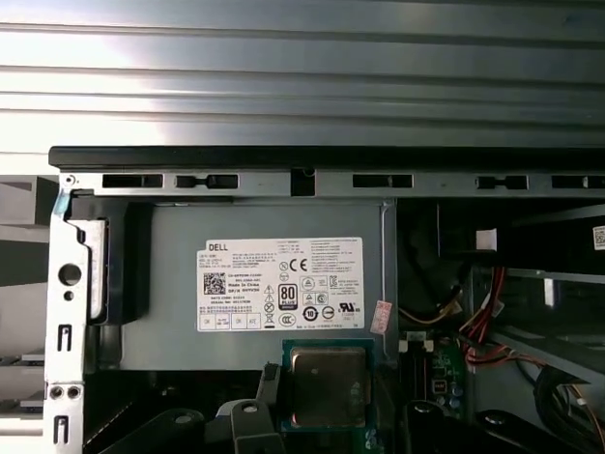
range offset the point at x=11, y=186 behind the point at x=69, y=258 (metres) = 0.168
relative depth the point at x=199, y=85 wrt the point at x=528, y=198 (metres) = 0.173
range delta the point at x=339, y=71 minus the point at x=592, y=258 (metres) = 0.150
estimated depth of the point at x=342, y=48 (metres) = 0.352
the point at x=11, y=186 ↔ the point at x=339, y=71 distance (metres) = 0.308
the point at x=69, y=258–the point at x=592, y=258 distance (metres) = 0.258
